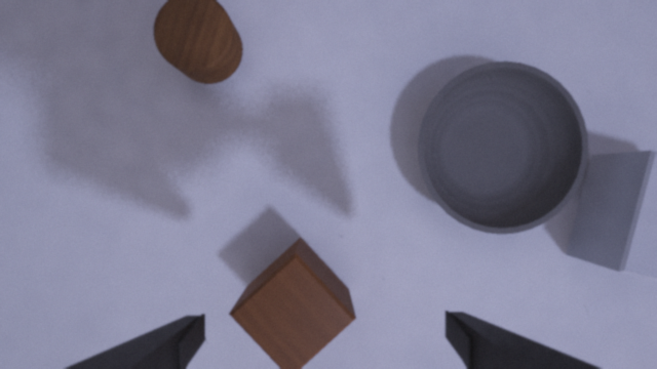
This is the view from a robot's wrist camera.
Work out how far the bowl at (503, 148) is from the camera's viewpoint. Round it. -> roughly 17 cm
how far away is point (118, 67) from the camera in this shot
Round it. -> roughly 17 cm
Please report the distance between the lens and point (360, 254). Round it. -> roughly 18 cm
